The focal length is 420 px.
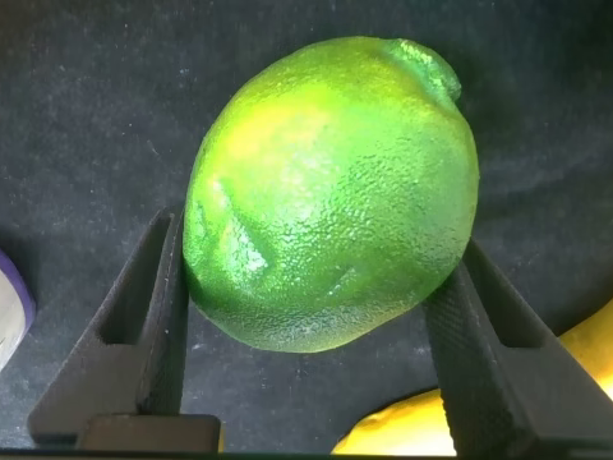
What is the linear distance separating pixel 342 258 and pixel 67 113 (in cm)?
9.4

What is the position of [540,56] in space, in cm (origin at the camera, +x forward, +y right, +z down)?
(11.1, 6.0, -4.4)

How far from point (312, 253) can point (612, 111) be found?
0.095 metres

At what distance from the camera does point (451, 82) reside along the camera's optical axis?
0.317 feet

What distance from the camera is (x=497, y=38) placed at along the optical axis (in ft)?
0.357

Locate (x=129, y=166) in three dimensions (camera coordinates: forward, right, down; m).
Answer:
(0.127, -0.056, -0.020)

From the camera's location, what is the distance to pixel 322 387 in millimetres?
179

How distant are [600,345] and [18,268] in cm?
20.7

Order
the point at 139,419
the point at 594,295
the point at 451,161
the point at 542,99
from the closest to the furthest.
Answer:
1. the point at 139,419
2. the point at 451,161
3. the point at 542,99
4. the point at 594,295

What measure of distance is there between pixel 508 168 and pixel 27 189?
6.01 inches

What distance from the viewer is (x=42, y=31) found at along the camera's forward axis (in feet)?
0.350

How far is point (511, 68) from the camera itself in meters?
0.112

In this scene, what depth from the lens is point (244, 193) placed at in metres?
0.085

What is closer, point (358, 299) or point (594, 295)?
point (358, 299)

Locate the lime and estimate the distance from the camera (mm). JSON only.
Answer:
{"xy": [328, 194], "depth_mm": 81}

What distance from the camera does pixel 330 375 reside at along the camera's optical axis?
0.174 metres

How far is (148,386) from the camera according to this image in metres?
0.074

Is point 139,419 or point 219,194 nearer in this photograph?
point 139,419
